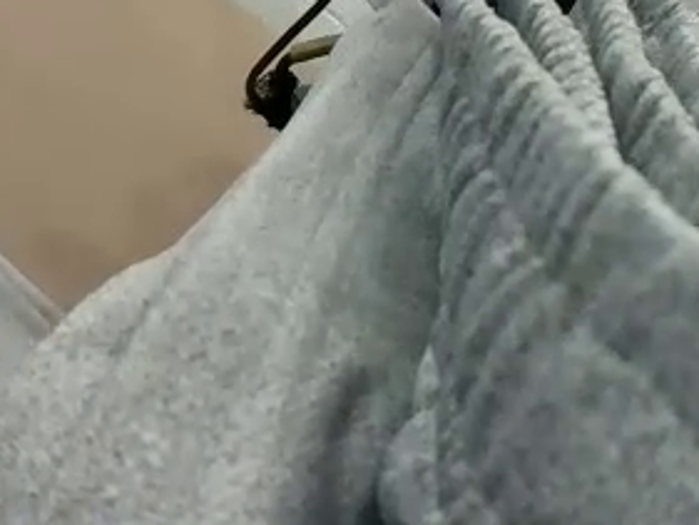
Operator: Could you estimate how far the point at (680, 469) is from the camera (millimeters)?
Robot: Approximately 78 millimeters.
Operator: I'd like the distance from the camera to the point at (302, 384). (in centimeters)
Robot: Approximately 9.5 centimeters.
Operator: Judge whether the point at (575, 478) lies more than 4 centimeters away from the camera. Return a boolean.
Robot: True
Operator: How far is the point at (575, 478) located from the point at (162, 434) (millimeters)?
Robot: Approximately 42 millimeters.
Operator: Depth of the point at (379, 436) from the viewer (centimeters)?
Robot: Approximately 9.5 centimeters.
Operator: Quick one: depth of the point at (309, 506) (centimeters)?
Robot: Approximately 9.1 centimeters.
